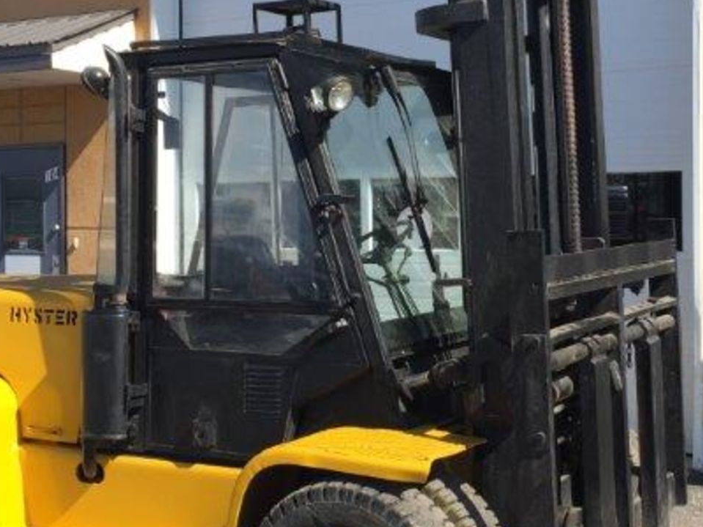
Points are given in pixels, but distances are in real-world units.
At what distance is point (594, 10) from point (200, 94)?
1700mm

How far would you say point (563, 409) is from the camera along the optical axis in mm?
4530

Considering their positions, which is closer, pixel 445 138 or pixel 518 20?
pixel 518 20

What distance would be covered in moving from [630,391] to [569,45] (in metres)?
2.20

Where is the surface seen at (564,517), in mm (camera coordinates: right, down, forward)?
(773, 921, 4284)

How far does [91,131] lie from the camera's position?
1115cm

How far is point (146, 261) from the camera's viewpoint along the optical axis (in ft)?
15.7

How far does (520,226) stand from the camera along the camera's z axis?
4.07 metres

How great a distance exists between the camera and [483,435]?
4.17m

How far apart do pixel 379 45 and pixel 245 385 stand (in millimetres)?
5714

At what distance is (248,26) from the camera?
417 inches

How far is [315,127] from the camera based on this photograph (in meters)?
4.26

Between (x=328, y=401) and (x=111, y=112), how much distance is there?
4.65 ft

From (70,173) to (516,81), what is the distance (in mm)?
7819

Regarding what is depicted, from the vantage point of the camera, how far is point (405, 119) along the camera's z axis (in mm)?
4748

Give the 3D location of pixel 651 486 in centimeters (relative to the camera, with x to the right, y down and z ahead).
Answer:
(122, 91, 477)

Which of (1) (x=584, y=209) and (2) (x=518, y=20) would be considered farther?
(1) (x=584, y=209)

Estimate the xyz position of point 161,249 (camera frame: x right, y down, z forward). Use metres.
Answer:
(-0.75, -0.06, 4.75)

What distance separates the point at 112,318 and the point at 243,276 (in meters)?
0.57

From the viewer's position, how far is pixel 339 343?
4.32 m
